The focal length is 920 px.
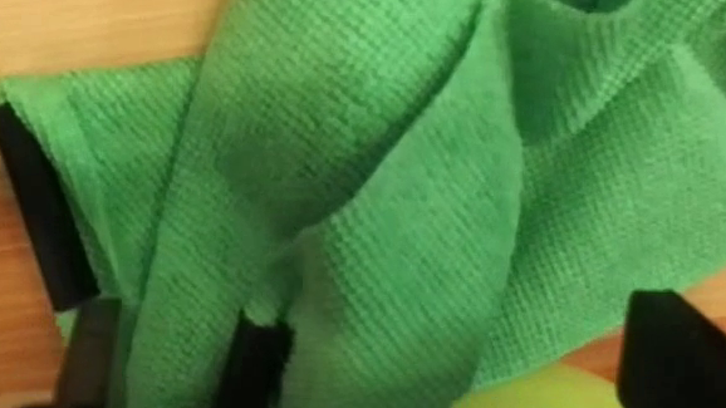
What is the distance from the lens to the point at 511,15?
19.1 centimetres

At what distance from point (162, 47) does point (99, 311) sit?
77 millimetres

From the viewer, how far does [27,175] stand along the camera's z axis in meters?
0.190

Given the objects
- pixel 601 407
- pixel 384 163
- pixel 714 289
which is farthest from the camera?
pixel 714 289

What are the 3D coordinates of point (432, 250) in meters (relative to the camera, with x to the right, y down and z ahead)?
(0.013, 0.009, 0.183)

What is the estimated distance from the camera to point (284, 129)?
7.32 inches

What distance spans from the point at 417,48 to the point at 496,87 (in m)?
0.018

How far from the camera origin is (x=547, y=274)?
0.671 ft

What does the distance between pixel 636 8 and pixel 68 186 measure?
12.0 cm

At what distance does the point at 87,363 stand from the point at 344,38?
0.086 metres

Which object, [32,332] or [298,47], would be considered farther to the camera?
[32,332]

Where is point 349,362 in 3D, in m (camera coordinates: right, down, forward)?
(-0.003, 0.031, 0.184)

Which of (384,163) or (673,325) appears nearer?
(673,325)

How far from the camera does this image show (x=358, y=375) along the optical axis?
0.185 meters

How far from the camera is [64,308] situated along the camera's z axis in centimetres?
19.9

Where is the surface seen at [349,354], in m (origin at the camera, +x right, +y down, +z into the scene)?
(-0.003, 0.030, 0.183)

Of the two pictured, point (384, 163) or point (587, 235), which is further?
point (587, 235)

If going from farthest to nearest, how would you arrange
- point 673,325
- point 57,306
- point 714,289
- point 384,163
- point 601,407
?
point 714,289 → point 601,407 → point 57,306 → point 384,163 → point 673,325

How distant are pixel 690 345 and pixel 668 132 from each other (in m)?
0.063

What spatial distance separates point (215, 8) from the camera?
0.199 metres

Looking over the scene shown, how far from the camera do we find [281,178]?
0.623 ft

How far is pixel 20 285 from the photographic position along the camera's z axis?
20.5 centimetres

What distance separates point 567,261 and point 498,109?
3.8 cm
